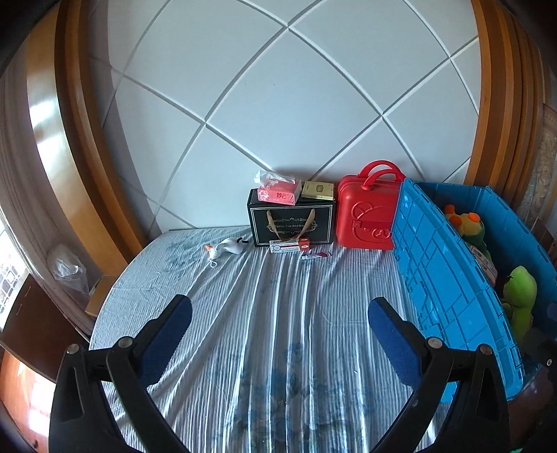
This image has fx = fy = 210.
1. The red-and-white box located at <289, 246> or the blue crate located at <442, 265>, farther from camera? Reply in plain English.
Comparing how far the red-and-white box located at <289, 246> and the blue crate located at <442, 265> are from the camera, the farther is the red-and-white box.
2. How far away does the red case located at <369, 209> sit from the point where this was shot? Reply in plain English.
The distance from the camera to the red case located at <369, 209> is 610 mm.
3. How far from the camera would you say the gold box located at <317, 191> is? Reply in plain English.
The gold box located at <317, 191> appears at a camera distance of 684 mm.
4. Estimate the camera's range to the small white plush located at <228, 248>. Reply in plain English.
Relative to the camera, the small white plush located at <228, 248> sits at a depth of 736 mm.
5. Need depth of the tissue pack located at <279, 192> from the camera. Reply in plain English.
From where the picture was taken, the tissue pack located at <279, 192> is about 626 mm away.
